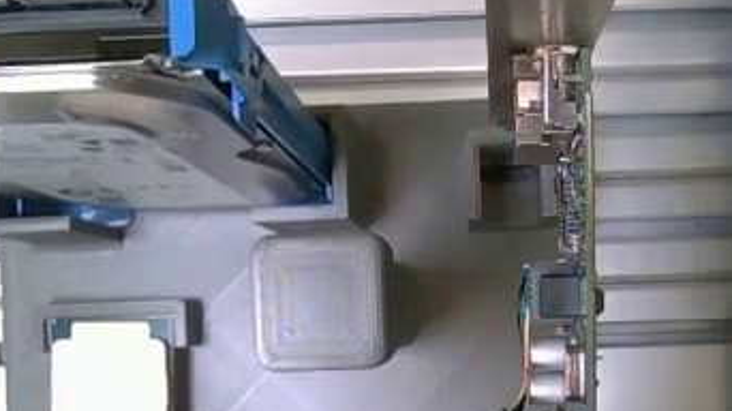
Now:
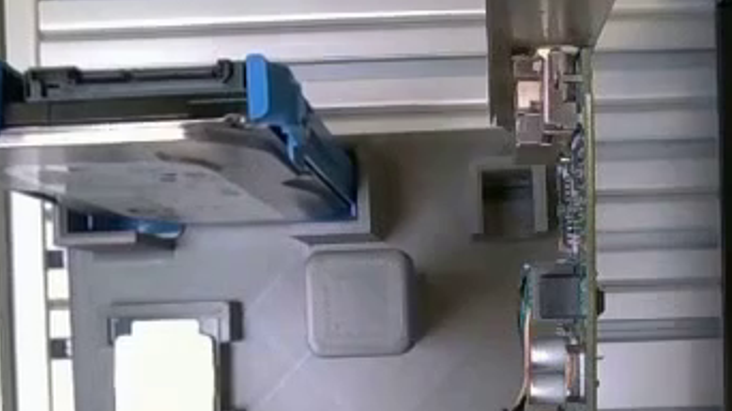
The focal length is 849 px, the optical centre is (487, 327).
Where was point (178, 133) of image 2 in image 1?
[87, 81]
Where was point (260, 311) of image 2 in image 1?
[221, 311]
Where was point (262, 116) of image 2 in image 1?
[187, 55]
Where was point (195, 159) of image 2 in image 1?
[120, 120]
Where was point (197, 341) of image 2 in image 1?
[148, 346]
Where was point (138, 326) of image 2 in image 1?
[78, 328]
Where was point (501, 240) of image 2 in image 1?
[503, 228]
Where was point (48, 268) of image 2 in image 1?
out of view
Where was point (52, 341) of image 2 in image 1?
out of view
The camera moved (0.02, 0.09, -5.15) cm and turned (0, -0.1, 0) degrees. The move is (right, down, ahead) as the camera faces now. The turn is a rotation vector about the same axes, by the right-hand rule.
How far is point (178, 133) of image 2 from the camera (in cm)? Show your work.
Match in image 1: (87, 81)
Lens distortion: small
With the camera's turn undone = (87, 81) rotated by (0, 0.1, 0) degrees = (89, 81)
Parallax in x = 89 - 178 = -89 px
Pixels from centre = 89 - 487 = -398 px
Depth = (focal length * move right - pixels from centre * move ahead) / parallax = (849 * 0.02 - (-398) * (-5.15)) / (-89) = (16.98 - 2049.7) / (-89) = -2032.72 / (-89) = 22.8 cm
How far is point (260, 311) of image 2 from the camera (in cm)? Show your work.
Match in image 1: (221, 311)
Lens distortion: small
With the camera's turn undone = (221, 311) rotated by (0, 0.1, 0) degrees = (223, 311)
Parallax in x = 223 - 260 = -37 px
Pixels from centre = 223 - 487 = -264 px
Depth = (focal length * move right - pixels from centre * move ahead) / parallax = (849 * 0.02 - (-264) * (-5.15)) / (-37) = (16.98 - 1359.6) / (-37) = -1342.62 / (-37) = 36.3 cm
